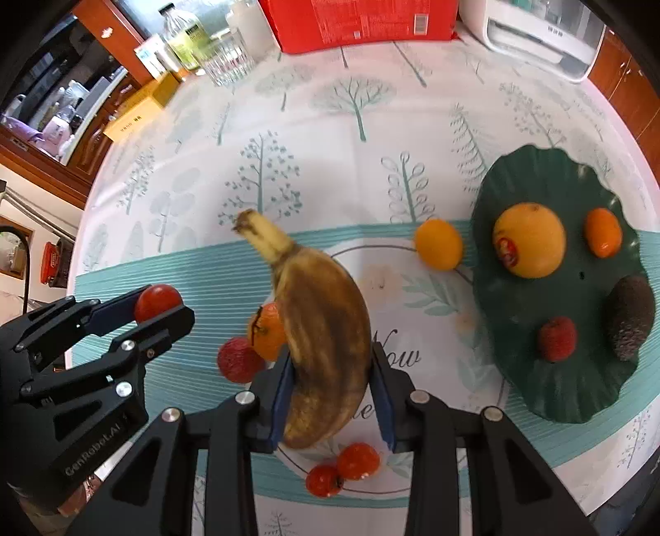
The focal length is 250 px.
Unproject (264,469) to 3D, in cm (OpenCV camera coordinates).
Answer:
(-5.6, 15.6, 16.4)

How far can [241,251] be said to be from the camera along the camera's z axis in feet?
0.678

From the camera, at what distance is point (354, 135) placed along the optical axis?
211 mm

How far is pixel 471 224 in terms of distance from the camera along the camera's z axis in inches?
5.94

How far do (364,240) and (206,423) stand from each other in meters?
0.159

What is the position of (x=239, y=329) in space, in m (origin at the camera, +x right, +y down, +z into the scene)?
(-0.074, 0.037, 0.192)

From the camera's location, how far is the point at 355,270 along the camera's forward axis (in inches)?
7.25

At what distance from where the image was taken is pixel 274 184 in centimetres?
21.5

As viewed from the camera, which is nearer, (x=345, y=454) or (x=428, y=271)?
(x=345, y=454)

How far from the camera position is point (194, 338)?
199 mm

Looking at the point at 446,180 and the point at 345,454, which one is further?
the point at 446,180

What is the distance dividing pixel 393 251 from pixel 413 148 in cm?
10.4

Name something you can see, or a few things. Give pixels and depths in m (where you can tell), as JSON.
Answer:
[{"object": "dark avocado", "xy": [631, 315]}, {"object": "red lychee", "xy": [237, 358], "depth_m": 0.160}, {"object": "tomato", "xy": [158, 302], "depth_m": 0.121}, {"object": "green leaf-shaped plate", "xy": [578, 391]}, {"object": "small oval orange fruit", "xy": [603, 232]}, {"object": "red sticker", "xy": [507, 252], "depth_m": 0.134}]

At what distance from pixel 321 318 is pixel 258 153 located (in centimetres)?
20.8

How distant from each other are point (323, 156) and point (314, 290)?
163 millimetres

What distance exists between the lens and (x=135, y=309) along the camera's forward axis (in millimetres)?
123

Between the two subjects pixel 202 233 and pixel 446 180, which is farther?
pixel 202 233

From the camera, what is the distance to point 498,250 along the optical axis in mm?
143
